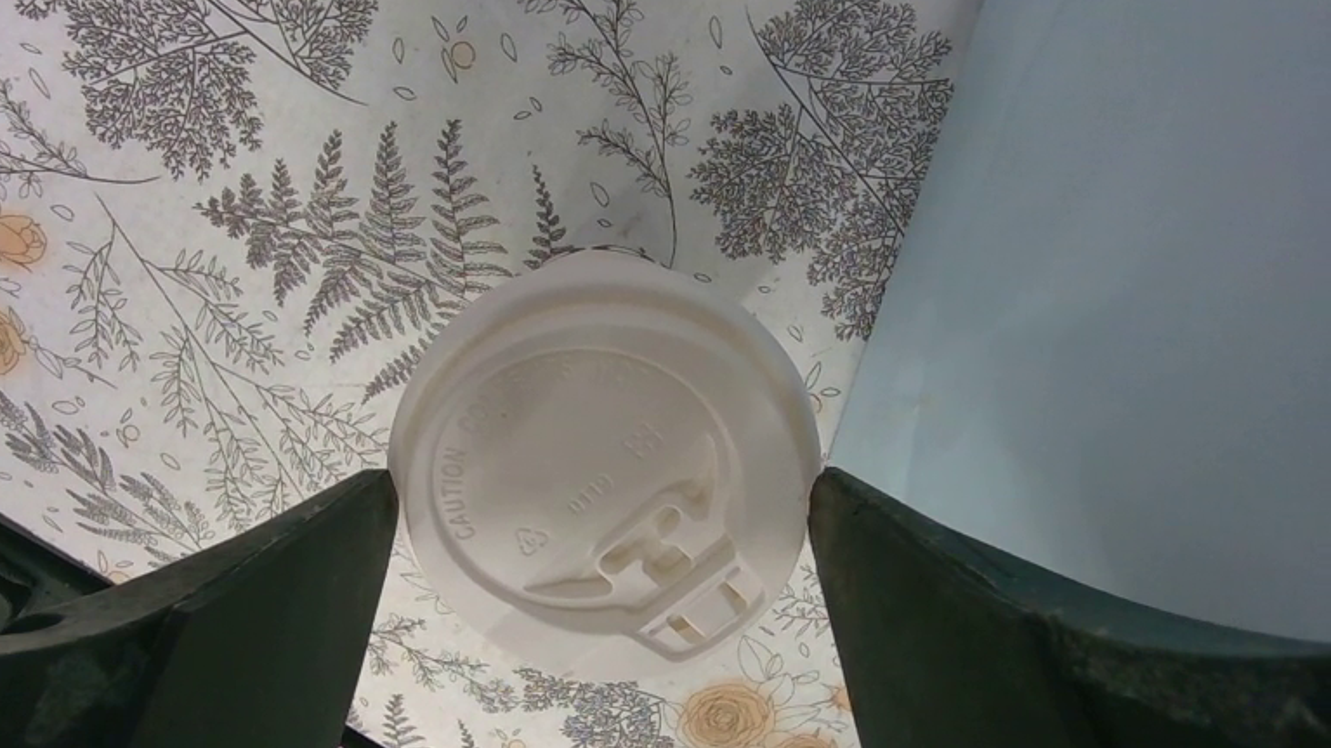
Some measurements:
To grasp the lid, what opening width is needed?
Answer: 83 millimeters
